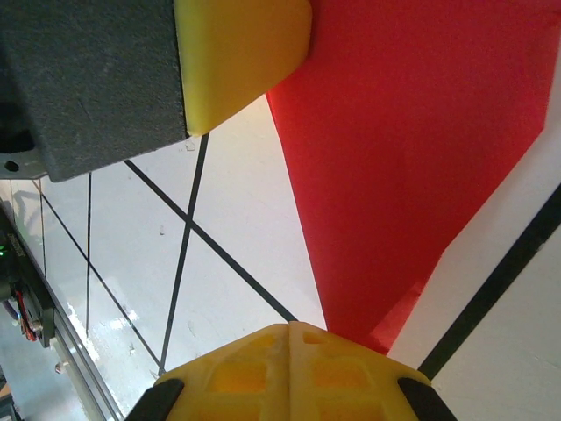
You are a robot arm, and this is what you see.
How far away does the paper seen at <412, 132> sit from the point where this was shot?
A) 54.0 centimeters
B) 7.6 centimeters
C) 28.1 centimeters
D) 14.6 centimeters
B) 7.6 centimeters
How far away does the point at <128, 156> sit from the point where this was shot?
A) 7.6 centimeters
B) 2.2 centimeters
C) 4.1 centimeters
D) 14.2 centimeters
A) 7.6 centimeters
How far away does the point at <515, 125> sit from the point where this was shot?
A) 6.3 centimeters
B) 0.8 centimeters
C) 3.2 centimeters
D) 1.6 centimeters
A) 6.3 centimeters
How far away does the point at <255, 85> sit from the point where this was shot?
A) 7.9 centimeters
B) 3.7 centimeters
A) 7.9 centimeters
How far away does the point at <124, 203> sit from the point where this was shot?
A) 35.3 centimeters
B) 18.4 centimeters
B) 18.4 centimeters
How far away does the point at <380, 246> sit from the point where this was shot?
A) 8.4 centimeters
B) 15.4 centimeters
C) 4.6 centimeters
A) 8.4 centimeters
